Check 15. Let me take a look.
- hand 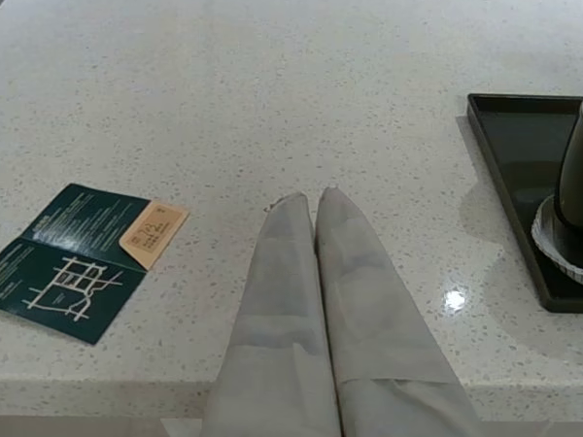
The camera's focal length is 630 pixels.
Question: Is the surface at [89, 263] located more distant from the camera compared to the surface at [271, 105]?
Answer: nope

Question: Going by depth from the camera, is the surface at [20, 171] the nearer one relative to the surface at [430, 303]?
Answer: nope

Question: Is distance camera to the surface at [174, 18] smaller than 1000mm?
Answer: yep

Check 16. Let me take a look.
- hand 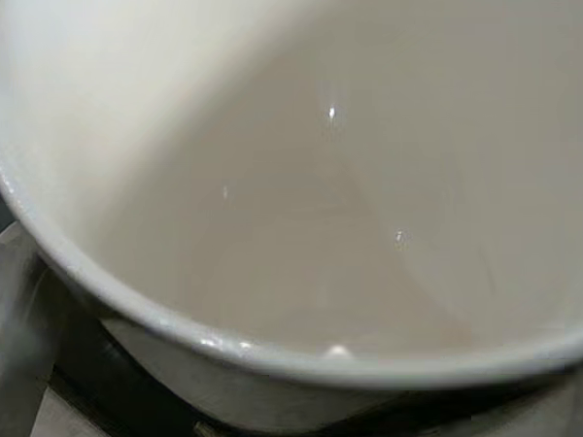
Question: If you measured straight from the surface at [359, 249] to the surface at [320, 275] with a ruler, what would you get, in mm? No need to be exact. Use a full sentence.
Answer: The estimated distance from the surface at [320, 275] to the surface at [359, 249] is 12mm.

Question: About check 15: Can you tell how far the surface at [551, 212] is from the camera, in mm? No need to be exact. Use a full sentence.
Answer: Seen from the camera, the surface at [551, 212] lies at a depth of 420mm.

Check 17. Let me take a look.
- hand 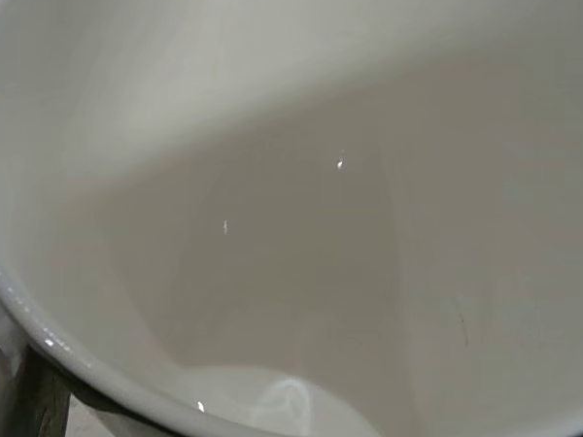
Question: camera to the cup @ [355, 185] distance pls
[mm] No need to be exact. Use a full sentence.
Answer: The picture puts the cup @ [355, 185] at a depth of 139mm.

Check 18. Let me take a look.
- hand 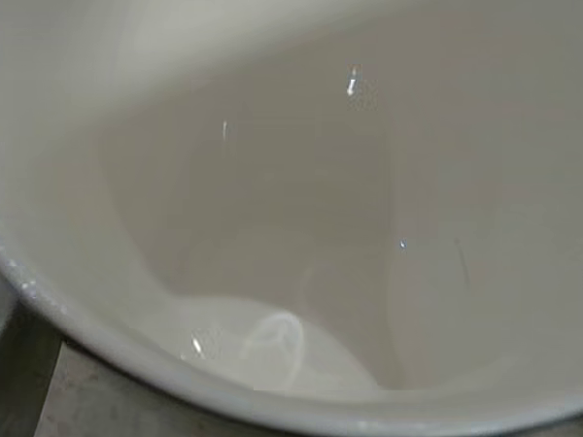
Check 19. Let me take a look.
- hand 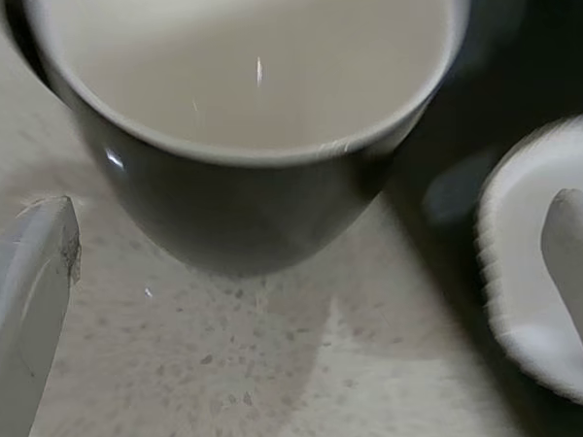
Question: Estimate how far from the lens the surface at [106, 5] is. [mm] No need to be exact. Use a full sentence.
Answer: The surface at [106, 5] lies at roughly 150mm from the camera.

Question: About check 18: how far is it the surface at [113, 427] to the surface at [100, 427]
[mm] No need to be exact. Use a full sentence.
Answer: In the real scene, the surface at [113, 427] and the surface at [100, 427] are separated by 3mm, point to point.

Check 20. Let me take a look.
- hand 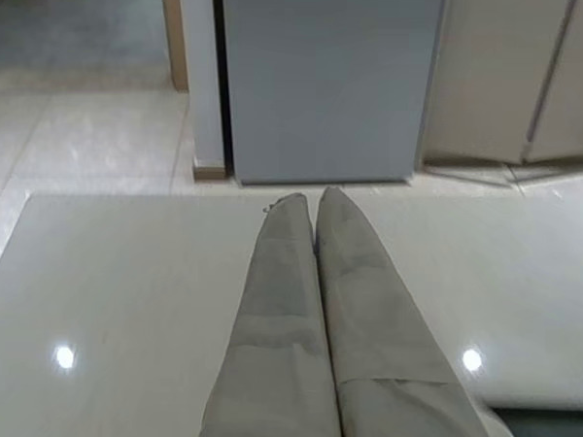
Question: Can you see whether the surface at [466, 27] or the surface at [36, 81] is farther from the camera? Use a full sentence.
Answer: Seen from the camera, of the surface at [466, 27] and the surface at [36, 81] the further one is the surface at [36, 81].

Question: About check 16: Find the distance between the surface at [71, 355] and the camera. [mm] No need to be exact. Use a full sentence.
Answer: Relative to the camera, the surface at [71, 355] sits at a depth of 159mm.

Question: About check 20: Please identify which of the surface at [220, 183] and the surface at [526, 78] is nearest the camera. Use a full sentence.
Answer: Weighing the surface at [220, 183] against the surface at [526, 78] for camera distance, the nearer is the surface at [526, 78].

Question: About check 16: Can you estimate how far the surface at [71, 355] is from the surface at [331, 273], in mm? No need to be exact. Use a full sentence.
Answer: The estimated distance from the surface at [71, 355] to the surface at [331, 273] is 71mm.

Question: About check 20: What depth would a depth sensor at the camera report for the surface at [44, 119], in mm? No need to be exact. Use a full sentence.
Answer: The camera sees the surface at [44, 119] at a depth of 2548mm.

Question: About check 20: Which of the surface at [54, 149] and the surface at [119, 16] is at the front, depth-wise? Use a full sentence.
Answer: Of the surface at [54, 149] and the surface at [119, 16], the camera is closer to the surface at [54, 149].

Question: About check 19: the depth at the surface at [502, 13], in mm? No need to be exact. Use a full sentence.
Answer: Seen from the camera, the surface at [502, 13] lies at a depth of 278mm.

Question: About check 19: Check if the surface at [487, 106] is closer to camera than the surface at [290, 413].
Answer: nope

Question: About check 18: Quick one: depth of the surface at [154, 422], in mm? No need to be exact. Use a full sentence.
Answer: Looking through the camera, the surface at [154, 422] is about 145mm away.

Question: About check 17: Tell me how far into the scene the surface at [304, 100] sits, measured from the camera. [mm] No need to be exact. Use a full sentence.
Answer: The camera's distance to the surface at [304, 100] comes out to 130mm.

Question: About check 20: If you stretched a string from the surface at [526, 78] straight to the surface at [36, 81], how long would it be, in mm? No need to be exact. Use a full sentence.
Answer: A straight line from the surface at [526, 78] to the surface at [36, 81] would be 2047mm long.

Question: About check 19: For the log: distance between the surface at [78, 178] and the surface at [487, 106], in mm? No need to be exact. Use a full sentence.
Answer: The straight-line distance between the surface at [78, 178] and the surface at [487, 106] is 164mm.

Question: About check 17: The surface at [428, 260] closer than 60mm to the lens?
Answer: nope

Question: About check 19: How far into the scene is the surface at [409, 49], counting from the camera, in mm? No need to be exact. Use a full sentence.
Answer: The surface at [409, 49] is at a depth of 143mm.

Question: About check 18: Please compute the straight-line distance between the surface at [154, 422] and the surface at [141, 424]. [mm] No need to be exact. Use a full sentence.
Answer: The direct distance between the surface at [154, 422] and the surface at [141, 424] works out to 3mm.

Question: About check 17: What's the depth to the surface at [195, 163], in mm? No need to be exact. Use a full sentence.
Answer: The camera sees the surface at [195, 163] at a depth of 129mm.

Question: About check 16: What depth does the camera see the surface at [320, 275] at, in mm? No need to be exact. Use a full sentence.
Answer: The camera's distance to the surface at [320, 275] comes out to 156mm.

